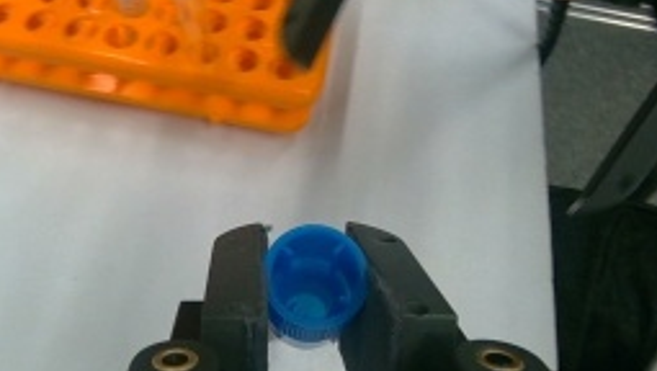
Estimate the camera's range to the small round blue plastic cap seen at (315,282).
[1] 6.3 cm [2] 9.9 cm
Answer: [2] 9.9 cm
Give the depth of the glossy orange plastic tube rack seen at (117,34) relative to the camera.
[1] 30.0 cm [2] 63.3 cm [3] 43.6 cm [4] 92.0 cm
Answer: [1] 30.0 cm
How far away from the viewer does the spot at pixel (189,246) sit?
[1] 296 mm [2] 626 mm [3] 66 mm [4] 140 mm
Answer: [1] 296 mm
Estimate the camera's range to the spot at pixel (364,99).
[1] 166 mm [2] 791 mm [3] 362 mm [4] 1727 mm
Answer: [3] 362 mm
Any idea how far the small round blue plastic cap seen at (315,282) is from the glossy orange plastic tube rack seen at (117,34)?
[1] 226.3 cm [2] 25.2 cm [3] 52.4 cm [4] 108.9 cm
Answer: [2] 25.2 cm
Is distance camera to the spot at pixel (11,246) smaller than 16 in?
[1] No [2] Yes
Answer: [2] Yes
